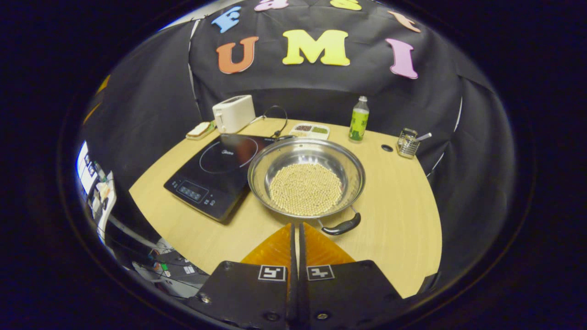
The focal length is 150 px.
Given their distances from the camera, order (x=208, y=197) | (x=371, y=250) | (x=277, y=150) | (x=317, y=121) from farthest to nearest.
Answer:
1. (x=317, y=121)
2. (x=277, y=150)
3. (x=208, y=197)
4. (x=371, y=250)

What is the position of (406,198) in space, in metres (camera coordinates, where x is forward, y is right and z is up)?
(0.332, 0.326, -0.099)

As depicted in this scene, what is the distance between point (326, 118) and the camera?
77.0cm

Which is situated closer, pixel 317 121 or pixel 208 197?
pixel 208 197

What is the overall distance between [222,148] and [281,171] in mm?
225

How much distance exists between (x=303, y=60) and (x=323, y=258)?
2.801ft

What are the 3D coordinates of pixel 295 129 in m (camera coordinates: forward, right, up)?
(0.630, 0.001, 0.199)

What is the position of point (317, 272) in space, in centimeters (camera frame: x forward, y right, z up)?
(6.2, 1.2, -6.5)

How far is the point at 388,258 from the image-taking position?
21.2 cm

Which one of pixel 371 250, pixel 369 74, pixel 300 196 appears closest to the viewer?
pixel 371 250

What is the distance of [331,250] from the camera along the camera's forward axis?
0.094 meters

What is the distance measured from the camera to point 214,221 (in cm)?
30.1

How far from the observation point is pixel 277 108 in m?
0.781

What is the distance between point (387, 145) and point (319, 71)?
1.744ft

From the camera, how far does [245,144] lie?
1.539ft

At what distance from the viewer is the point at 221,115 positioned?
0.551 m

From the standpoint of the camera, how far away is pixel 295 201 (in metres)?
0.346

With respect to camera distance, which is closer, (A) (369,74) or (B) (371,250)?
(B) (371,250)

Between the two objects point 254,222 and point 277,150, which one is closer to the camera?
point 254,222

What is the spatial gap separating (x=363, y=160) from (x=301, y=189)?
25.9 centimetres

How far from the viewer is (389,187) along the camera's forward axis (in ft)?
1.218

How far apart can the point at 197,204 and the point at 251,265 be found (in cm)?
29.2

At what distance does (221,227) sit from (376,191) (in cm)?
42.0
